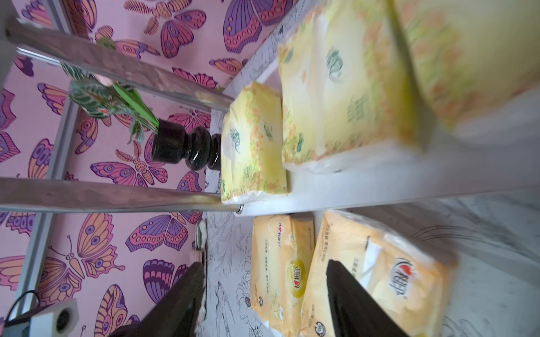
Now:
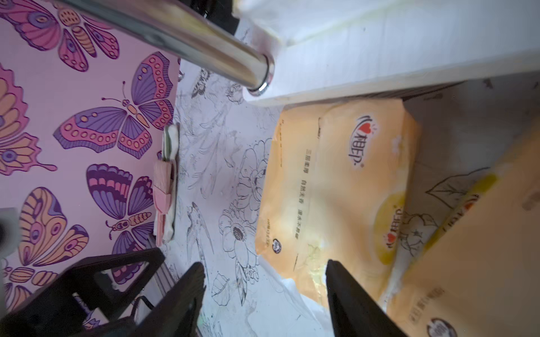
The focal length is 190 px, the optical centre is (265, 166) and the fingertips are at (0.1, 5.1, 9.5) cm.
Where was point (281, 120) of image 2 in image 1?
[254, 223]
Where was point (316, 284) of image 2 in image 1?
[277, 319]
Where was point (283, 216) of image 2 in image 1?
[261, 280]
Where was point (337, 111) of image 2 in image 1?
[271, 220]
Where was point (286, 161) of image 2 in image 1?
[258, 246]
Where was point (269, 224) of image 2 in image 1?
[256, 287]
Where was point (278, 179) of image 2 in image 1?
[256, 257]
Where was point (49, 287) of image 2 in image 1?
out of view
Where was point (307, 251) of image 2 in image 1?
[271, 299]
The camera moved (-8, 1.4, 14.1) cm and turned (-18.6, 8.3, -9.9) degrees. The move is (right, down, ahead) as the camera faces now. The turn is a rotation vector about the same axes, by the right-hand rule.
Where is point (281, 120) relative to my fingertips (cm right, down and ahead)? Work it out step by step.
Match in image 1: (254, 223)
Lens distortion: small
Without the rotation = (254, 223) rotated by (18.6, -8.3, 9.9) degrees = (223, 155)
Shift in x = 223 - 281 = -58 px
Pixels from centre = 223 - 265 = -42 px
Depth = (focal length × move right - pixels from centre × move ahead) / shift = (190 × (-8) - (-42) × 14.1) / (-58) = (-1520 - (-592.2)) / (-58) = -927.8 / (-58) = 16.0 cm
Right of the camera ≈ 1.3 cm
Down from the camera ≈ -3.6 cm
From the fingertips = (right, down, depth) - fingertips = (1.3, -3.6, 16.0) - (0.1, 5.1, 9.5) = (1.2, -8.7, 6.5) cm
Between the fingers? no
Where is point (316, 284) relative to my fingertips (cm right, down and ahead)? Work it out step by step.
Match in image 1: (277, 319)
Lens distortion: small
Without the rotation = (277, 319) rotated by (18.6, -8.3, 9.9) degrees = (232, 235)
Shift in x = 232 - 316 = -84 px
Pixels from centre = 232 - 265 = -33 px
Depth = (focal length × move right - pixels from centre × move ahead) / shift = (190 × (-8) - (-33) × 14.1) / (-84) = (-1520 - (-465.3)) / (-84) = -1054.7 / (-84) = 12.6 cm
Right of the camera ≈ 3.3 cm
Down from the camera ≈ 7.3 cm
From the fingertips = (right, down, depth) - fingertips = (3.3, 7.3, 12.6) - (0.1, 5.1, 9.5) = (3.2, 2.2, 3.1) cm
Between the fingers? no
